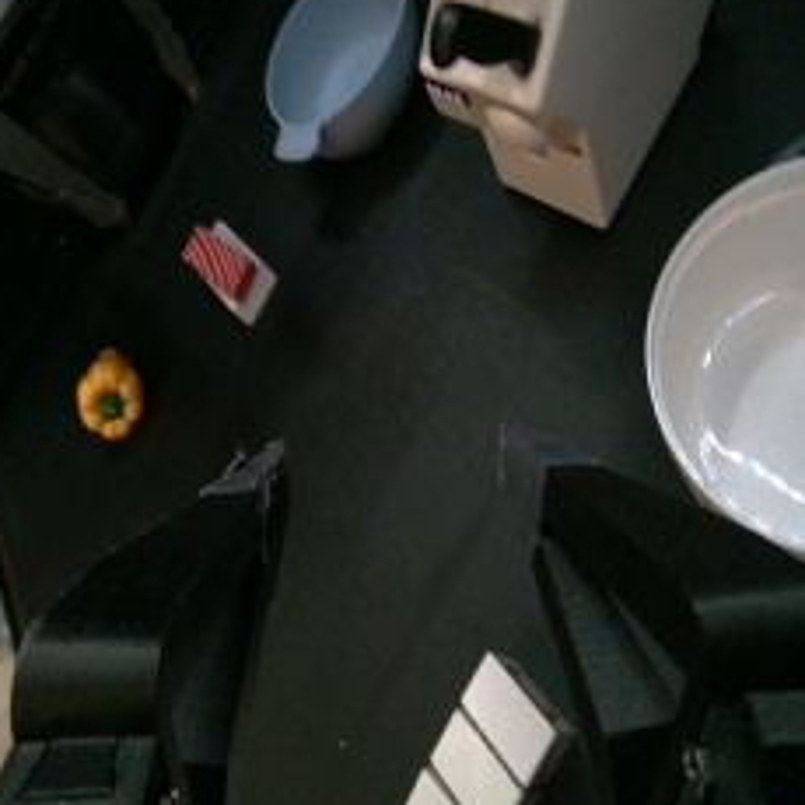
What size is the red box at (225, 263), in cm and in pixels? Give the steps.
Physical size ≈ 7.9 cm
Opposite edges: (192, 231), (264, 302)
Size in the image = √((264 − 192)² + (302 − 231)²) = 101 px
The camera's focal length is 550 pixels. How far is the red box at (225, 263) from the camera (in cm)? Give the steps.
Distance from the camera = focal length × physical size ÷ size in the image = 550 × 7.9 ÷ 101 = 43.0 cm
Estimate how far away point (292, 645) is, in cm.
32.7
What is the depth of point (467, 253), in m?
0.348
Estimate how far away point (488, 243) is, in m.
0.342
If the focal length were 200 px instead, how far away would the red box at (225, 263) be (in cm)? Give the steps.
Distance from the camera = focal length × physical size ÷ size in the image = 200 × 7.9 ÷ 101 = 15.6 cm
